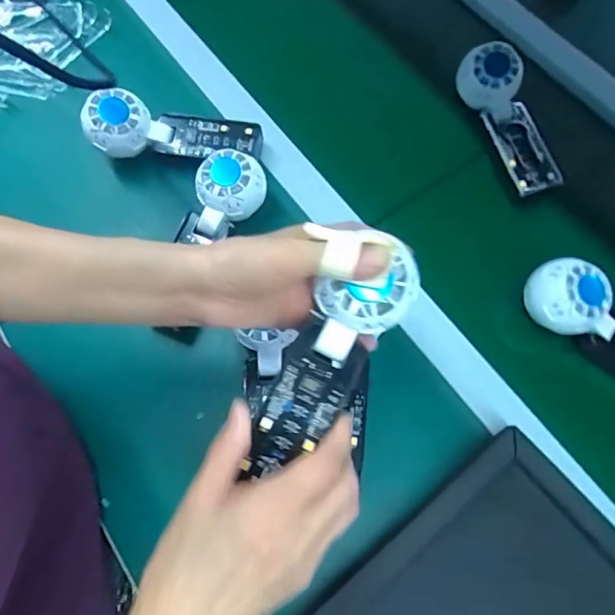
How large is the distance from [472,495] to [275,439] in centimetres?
18.3

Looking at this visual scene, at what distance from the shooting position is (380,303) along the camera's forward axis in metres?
0.27

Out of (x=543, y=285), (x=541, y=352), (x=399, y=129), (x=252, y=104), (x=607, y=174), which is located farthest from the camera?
(x=399, y=129)

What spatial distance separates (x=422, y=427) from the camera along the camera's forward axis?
1.311 feet

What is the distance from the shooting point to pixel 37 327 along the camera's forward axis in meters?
0.38

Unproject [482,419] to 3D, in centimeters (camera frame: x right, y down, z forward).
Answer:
(14.6, 9.3, 37.6)

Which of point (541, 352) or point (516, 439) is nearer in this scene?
point (516, 439)

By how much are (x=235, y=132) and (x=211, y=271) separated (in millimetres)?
257

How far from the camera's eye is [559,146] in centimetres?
54.3

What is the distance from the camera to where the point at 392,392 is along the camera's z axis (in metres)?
0.41

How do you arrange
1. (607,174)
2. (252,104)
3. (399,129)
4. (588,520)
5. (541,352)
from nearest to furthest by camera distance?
(588,520), (541,352), (252,104), (607,174), (399,129)

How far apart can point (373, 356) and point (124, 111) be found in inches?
13.22

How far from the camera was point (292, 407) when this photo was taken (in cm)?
26.4

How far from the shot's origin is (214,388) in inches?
16.50

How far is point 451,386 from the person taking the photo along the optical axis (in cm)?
38.7

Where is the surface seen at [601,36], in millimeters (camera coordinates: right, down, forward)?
(479, -441, 735)

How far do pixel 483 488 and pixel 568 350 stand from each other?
0.508ft

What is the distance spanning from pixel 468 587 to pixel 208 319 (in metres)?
0.28

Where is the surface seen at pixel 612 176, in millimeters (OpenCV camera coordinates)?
(374, -160, 554)

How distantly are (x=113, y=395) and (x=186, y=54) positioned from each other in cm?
39.5

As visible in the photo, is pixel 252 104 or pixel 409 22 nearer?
pixel 252 104

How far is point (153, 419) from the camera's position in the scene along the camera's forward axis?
406 millimetres
